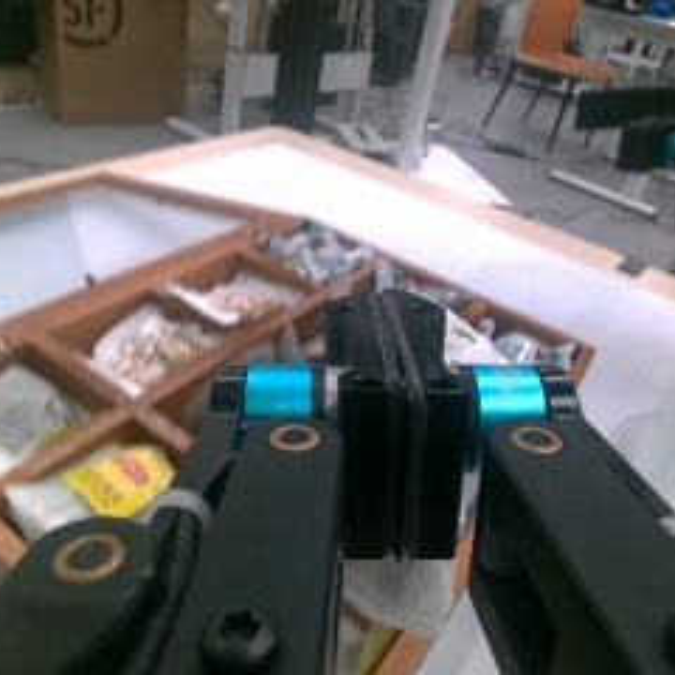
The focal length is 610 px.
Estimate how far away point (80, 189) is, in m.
0.463
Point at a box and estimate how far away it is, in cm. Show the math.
Pixel: (113, 43)
Edges: (40, 61), (187, 61)
Size in pixels = 187 - 40 = 147 px
Real size ≈ 55.1 cm
Distance from the camera = focal length · real size / size in pixels = 610 · 55.1 / 147 = 228.6 cm
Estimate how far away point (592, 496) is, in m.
0.064
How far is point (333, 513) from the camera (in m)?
0.062
